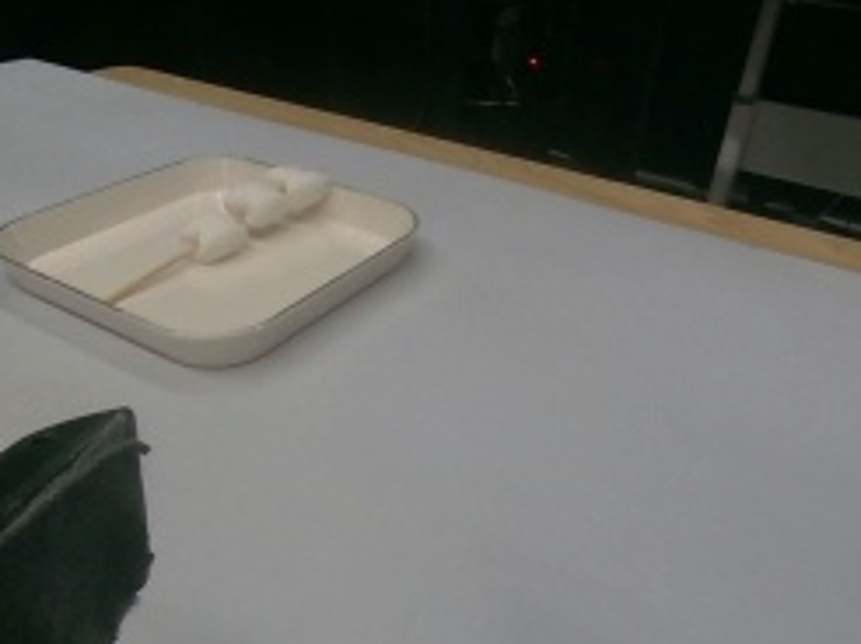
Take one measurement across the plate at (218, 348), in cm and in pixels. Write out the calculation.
Actual size ≈ 15.9 cm
Edges: (63, 311), (388, 202)
Size in the image = √((388 - 63)² + (311 - 202)²) = 343 px
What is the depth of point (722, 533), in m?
0.23
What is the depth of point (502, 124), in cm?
191.4
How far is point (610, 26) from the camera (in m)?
1.65
